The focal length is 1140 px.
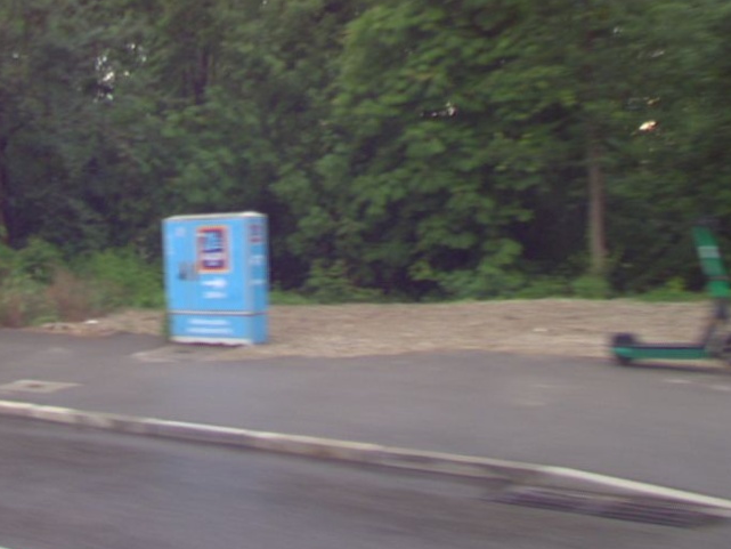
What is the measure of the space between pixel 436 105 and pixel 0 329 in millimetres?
8037

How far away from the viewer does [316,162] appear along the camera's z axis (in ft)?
73.2

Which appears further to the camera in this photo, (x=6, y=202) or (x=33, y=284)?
(x=6, y=202)

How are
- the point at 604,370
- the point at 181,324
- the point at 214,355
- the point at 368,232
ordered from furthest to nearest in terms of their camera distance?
1. the point at 368,232
2. the point at 181,324
3. the point at 214,355
4. the point at 604,370

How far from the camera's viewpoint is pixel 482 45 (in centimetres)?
1951

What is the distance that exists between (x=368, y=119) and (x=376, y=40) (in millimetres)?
1450

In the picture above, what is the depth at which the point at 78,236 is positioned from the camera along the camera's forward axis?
2046 centimetres

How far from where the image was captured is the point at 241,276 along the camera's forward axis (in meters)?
12.6

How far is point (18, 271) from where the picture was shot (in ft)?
57.2

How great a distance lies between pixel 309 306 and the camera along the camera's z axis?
17500mm

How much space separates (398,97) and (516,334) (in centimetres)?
715

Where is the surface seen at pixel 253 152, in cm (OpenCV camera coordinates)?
(-199, -212, 2041)

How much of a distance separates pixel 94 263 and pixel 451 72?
673cm

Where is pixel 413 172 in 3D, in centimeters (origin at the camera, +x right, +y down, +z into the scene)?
(72, -163, 1943)

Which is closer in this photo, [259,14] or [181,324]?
[181,324]

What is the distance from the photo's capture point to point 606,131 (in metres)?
18.3

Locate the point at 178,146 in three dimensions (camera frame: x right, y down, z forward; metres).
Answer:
(-3.41, -2.27, 20.73)

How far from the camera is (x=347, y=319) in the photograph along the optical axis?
51.3 feet

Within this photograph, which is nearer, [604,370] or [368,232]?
[604,370]

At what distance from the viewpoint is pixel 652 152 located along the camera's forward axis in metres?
22.1

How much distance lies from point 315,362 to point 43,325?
4.94m

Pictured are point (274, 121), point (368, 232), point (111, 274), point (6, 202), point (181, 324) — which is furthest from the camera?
point (274, 121)

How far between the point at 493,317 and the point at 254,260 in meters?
3.79
